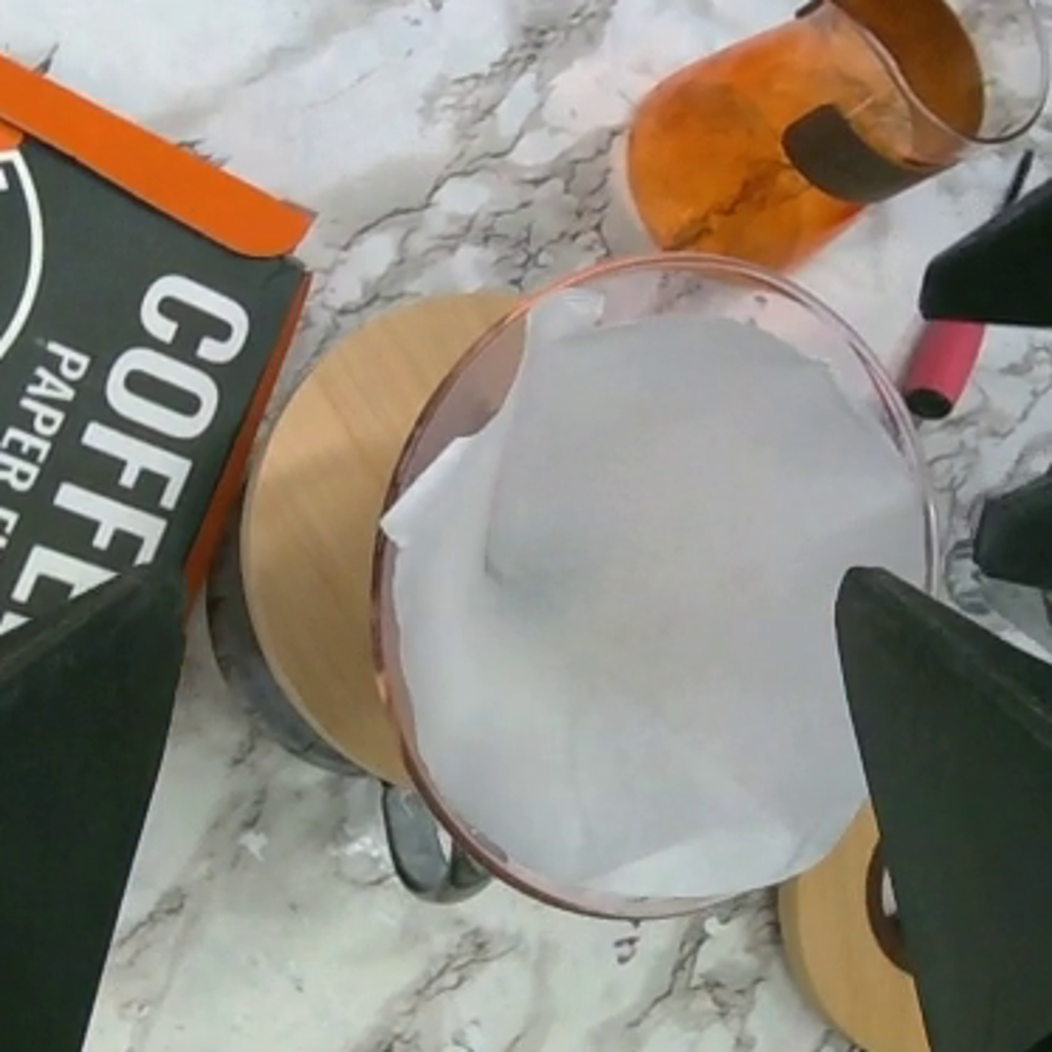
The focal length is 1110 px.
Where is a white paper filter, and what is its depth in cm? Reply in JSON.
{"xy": [621, 562], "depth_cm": 18.6}
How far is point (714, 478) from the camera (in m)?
0.191
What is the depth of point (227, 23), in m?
0.361
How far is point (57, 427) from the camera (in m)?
0.271
